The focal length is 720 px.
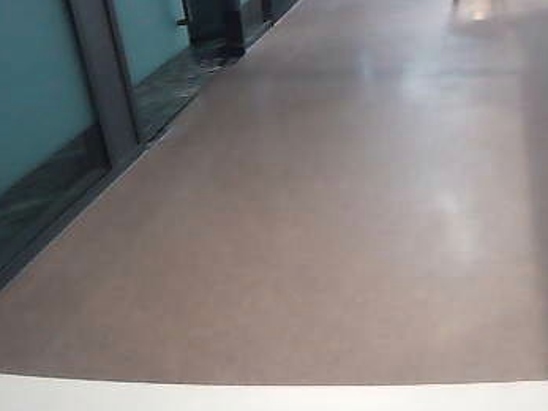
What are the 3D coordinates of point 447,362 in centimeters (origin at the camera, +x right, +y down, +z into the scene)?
(36.7, 33.3, 151.7)

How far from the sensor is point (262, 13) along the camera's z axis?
13.371 feet

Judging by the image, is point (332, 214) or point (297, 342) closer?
point (297, 342)

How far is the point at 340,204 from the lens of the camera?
2229mm

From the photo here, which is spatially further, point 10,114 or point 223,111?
point 223,111

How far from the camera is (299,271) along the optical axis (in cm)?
190.4

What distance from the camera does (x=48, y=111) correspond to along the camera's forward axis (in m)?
2.300

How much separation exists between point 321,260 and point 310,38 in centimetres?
218.8

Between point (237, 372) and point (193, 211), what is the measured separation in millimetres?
869

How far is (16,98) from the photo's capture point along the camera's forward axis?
216.0 centimetres

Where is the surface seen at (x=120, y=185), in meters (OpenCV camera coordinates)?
(-0.558, -0.072, 2.606)

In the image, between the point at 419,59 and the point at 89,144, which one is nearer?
the point at 89,144

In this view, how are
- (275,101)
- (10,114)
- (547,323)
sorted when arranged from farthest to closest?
(275,101), (10,114), (547,323)

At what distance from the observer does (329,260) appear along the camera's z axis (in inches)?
76.55

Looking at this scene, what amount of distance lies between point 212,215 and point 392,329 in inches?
32.99

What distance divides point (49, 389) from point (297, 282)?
136.0 centimetres

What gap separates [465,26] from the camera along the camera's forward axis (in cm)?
369.1

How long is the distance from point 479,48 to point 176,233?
188.3 centimetres

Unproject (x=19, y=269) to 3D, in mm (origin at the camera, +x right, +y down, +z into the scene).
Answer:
(-763, 192, 2125)

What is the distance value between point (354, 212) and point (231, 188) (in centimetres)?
48.0

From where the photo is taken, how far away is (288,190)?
237.4 centimetres

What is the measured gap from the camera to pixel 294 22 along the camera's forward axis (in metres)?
4.218

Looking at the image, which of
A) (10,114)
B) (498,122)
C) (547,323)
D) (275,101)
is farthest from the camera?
(275,101)
